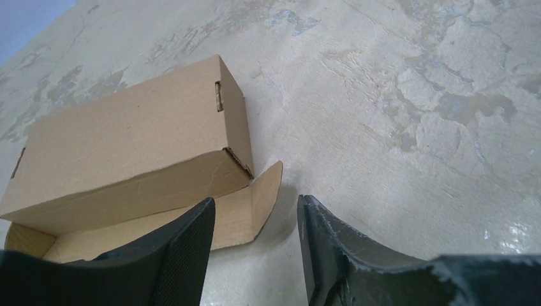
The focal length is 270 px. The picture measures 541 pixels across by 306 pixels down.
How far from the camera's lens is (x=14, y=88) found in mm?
389

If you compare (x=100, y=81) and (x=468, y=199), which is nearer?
(x=468, y=199)

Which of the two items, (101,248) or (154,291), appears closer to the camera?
(154,291)

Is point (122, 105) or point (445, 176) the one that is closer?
point (445, 176)

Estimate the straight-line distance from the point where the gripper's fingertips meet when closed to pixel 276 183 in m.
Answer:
0.04

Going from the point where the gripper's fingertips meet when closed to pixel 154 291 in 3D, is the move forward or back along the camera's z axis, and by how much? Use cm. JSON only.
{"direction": "back", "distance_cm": 8.6}

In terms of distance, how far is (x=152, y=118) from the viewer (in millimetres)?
203

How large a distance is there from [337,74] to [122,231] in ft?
0.73

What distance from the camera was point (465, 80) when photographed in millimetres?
208

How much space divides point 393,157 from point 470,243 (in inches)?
2.68

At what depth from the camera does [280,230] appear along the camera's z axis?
0.622 feet

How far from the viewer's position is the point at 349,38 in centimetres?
26.2

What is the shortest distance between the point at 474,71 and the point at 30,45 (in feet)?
2.01

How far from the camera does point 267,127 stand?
235mm

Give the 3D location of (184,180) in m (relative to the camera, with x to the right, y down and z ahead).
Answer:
(-0.063, 0.017, 0.189)

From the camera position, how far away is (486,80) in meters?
0.20

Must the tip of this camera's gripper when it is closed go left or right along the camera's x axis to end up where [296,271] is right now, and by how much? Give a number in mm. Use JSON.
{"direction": "right", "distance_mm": 22}

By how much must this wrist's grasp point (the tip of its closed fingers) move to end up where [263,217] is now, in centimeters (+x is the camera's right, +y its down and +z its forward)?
(0.1, 1.6, 3.0)

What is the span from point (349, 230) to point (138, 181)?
14.7 cm

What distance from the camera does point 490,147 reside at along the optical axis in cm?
17.9

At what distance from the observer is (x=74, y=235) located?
0.22 metres

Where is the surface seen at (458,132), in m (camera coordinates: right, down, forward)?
(0.128, -0.016, 0.190)

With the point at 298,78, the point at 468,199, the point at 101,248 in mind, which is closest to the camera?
the point at 468,199

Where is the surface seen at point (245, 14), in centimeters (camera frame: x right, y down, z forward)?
(-3.5, -16.8, 32.6)

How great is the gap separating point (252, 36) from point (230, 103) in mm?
132

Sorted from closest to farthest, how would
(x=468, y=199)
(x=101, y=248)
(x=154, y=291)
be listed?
1. (x=154, y=291)
2. (x=468, y=199)
3. (x=101, y=248)

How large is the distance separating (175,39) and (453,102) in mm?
310
